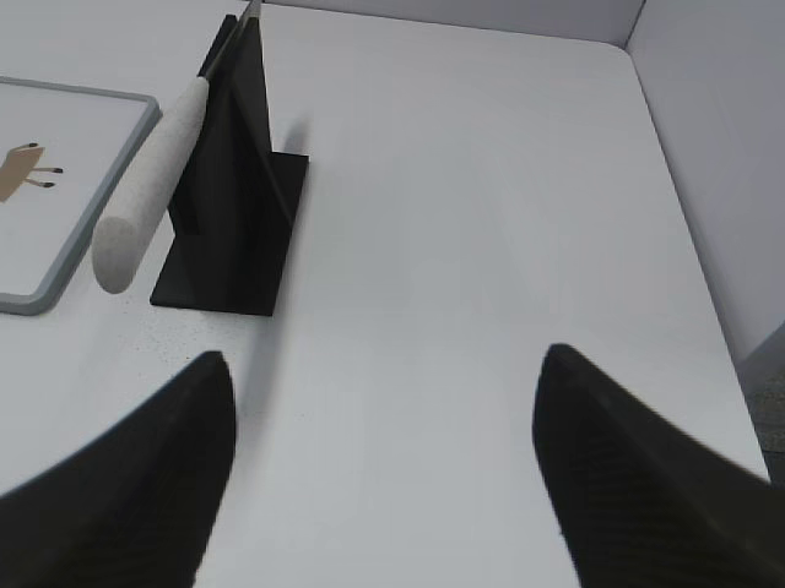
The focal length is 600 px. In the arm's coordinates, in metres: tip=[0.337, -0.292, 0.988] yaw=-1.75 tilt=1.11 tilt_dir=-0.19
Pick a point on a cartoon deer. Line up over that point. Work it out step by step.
Cartoon deer: pixel (20, 162)
Where the gripper would land: below the picture
Error right in the picture ≈ -0.260 m
Error up in the picture ≈ 0.295 m
Picture right, in the arm's axes = (cos(yaw), sin(yaw)) = (cos(-1.75), sin(-1.75)) = (-0.178, -0.984)
Picture up, in the arm's axes = (-sin(yaw), cos(yaw)) = (0.984, -0.178)
Move = error right × picture right + error up × picture up = -0.260 × (-0.178, -0.984) + 0.295 × (0.984, -0.178) = (0.337, 0.203) m
New position = tip + move = (0.337, -0.292) + (0.337, 0.203) = (0.674, -0.089) m
Distance to move = √(0.337² + 0.203²) = 0.393 m
Already lined up (within 0.02 m)? 0.393 ≥ 0.02, so no
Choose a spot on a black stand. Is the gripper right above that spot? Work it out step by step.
Black stand: pixel (233, 207)
Where the gripper would land: below the picture
Error right in the picture ≈ -0.087 m
Error up in the picture ≈ 0.214 m
Picture right, in the arm's axes = (cos(yaw), sin(yaw)) = (cos(-1.75), sin(-1.75)) = (-0.178, -0.984)
Picture up, in the arm's axes = (-sin(yaw), cos(yaw)) = (0.984, -0.178)
Move = error right × picture right + error up × picture up = -0.087 × (-0.178, -0.984) + 0.214 × (0.984, -0.178) = (0.226, 0.048) m
New position = tip + move = (0.337, -0.292) + (0.226, 0.048) = (0.563, -0.244) m
Distance to move = √(0.226² + 0.048²) = 0.231 m
Lined up (within 0.02 m)? 0.231 ≥ 0.02, so no
